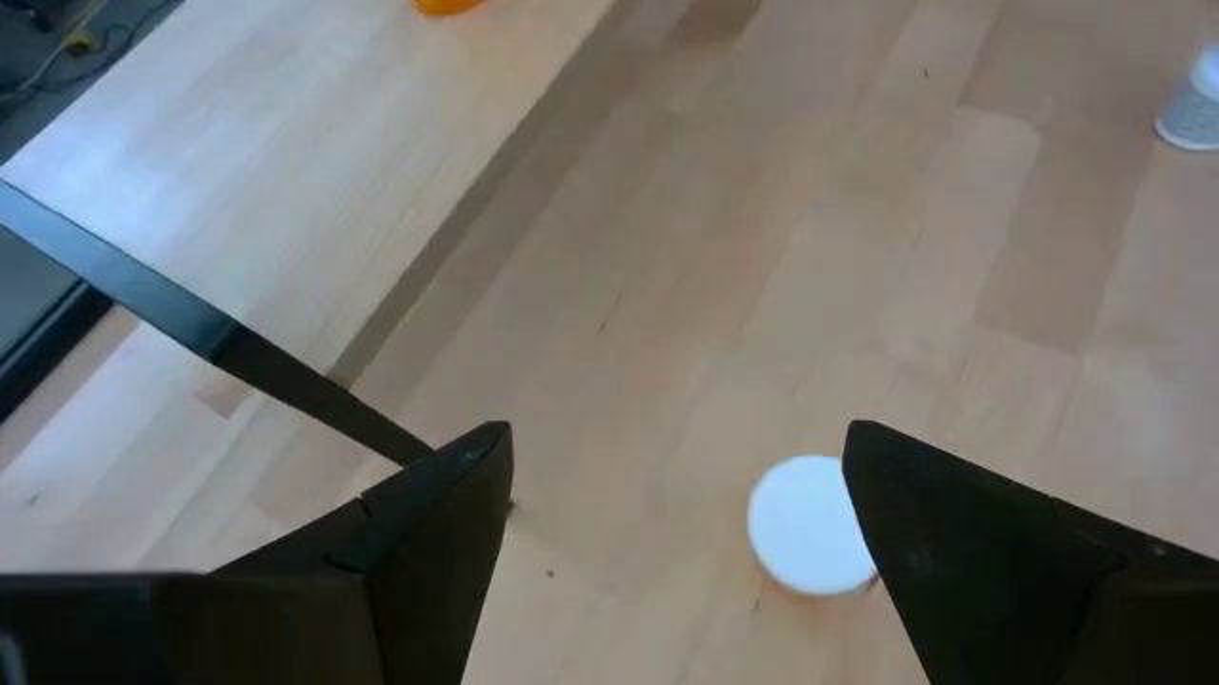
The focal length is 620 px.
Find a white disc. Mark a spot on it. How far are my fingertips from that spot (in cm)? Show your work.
Where the fingertips would meet: pixel (671, 457), depth ≈ 11.0 cm
White disc: pixel (812, 524), depth ≈ 20.0 cm
Ahead = object depth - fingertip depth = 20.0 - 11.0 = 9.0 cm
Right of the fingertips ≈ 5.4 cm
Down from the fingertips ≈ 3.8 cm
Total distance = √(ahead² + right² + down²) = √(9.0² + 5.4² + 3.8²) = 11.2 cm
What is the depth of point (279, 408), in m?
0.340
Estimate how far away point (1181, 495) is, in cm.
24.6
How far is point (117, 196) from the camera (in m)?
0.212
